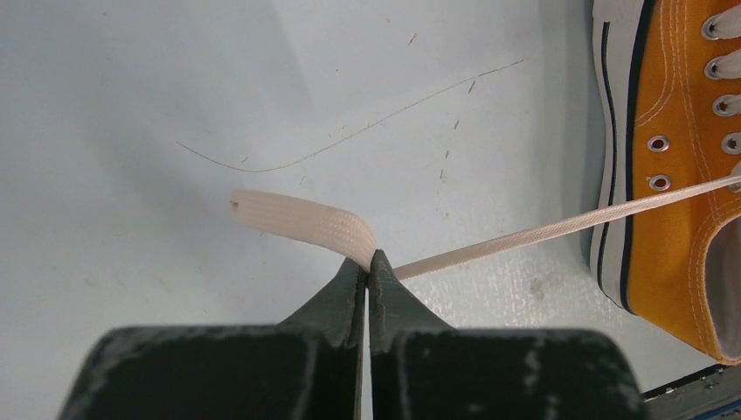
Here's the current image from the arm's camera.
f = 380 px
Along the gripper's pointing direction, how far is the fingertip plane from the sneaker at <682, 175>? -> About 4.1 cm
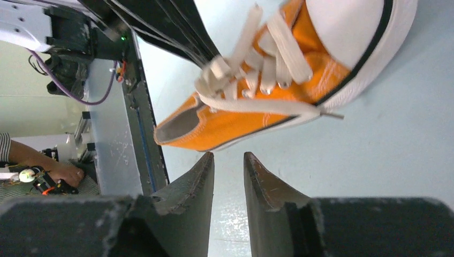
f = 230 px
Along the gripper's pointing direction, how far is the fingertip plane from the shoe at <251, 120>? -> About 5.3 cm
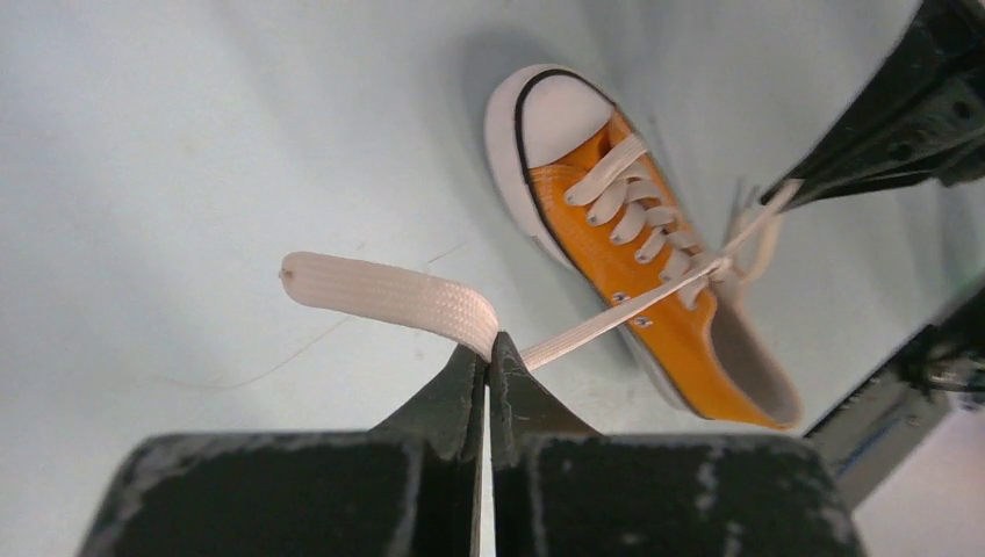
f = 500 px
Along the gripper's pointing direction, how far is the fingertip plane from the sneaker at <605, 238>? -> About 11.1 cm
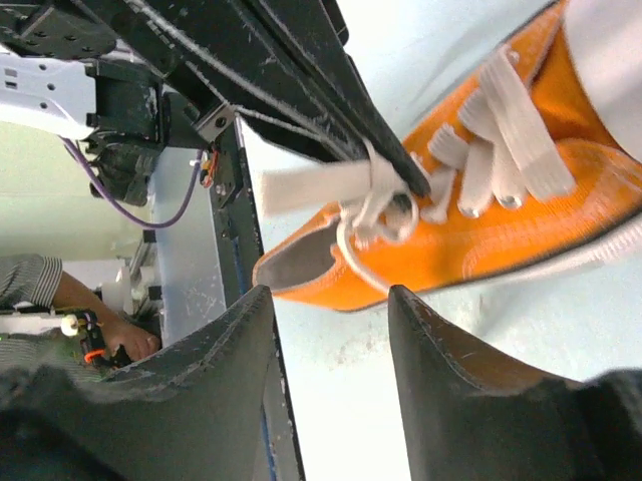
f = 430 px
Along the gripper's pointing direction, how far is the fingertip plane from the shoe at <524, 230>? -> About 1.9 cm
